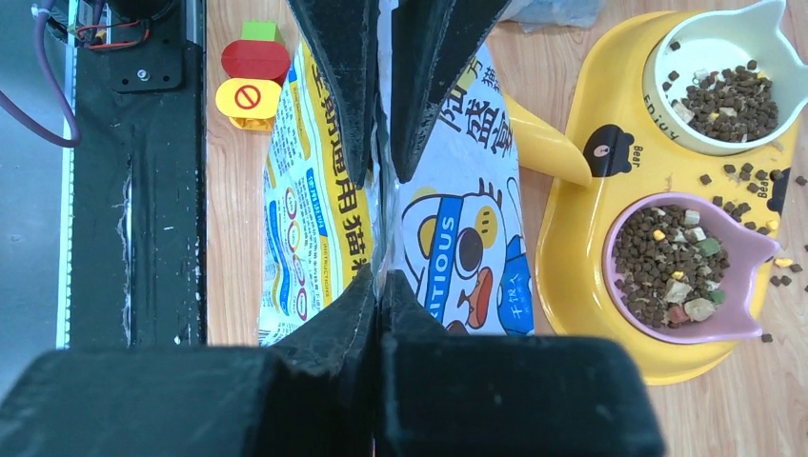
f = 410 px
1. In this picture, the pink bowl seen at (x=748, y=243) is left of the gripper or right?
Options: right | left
right
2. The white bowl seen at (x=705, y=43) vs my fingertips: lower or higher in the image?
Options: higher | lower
higher
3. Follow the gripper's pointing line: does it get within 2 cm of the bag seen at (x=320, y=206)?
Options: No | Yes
No
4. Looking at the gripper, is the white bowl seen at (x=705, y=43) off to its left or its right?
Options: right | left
right
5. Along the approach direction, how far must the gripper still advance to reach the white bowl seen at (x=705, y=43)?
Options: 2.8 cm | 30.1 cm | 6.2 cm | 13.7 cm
30.1 cm
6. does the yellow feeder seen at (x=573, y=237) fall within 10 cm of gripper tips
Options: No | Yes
No
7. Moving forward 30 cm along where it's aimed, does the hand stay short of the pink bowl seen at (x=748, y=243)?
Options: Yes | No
No
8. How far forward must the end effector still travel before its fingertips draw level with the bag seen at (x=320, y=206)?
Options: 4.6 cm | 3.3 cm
4.6 cm
